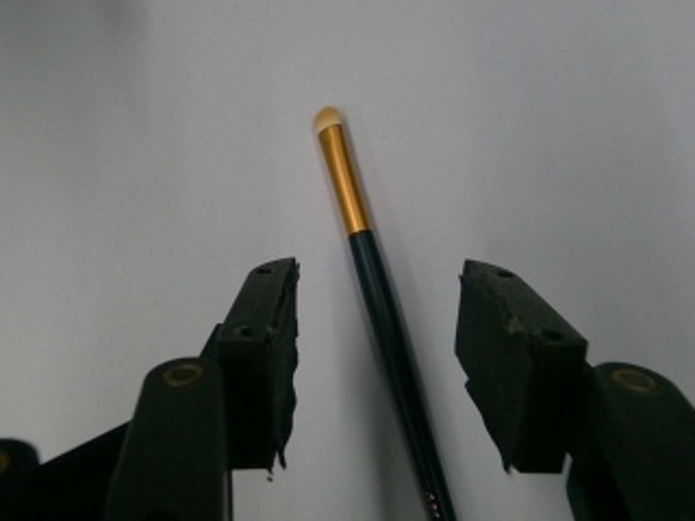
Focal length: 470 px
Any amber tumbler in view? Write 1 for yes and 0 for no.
0
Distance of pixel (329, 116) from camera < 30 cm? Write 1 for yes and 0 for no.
1
